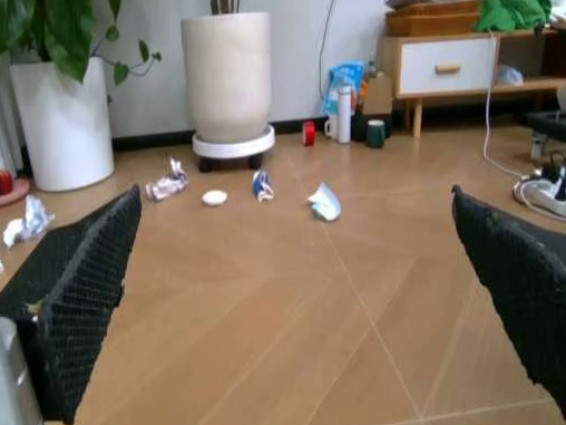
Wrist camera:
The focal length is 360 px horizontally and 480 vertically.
the depth at the paper wad located at (x=25, y=223) (feet)? Answer in a sentence.
It's 3.8 ft away.
The spot at pixel (x=204, y=133) and the spot at pixel (x=135, y=288): which is further from the camera? Tell me briefly.
Farther: the spot at pixel (x=204, y=133)
